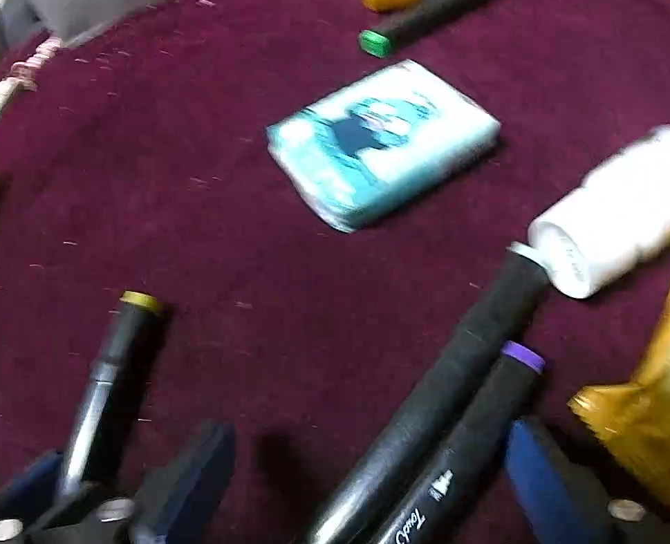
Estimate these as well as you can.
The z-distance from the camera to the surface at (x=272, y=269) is 15.3 cm.
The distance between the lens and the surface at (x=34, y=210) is 21.2 cm.
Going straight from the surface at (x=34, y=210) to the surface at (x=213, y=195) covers 13.5 cm.
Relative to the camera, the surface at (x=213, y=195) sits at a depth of 17.8 cm.
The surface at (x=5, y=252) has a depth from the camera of 20.2 cm.
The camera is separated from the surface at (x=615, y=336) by 11.6 cm.
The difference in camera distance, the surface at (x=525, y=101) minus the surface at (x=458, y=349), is 5.7 cm.
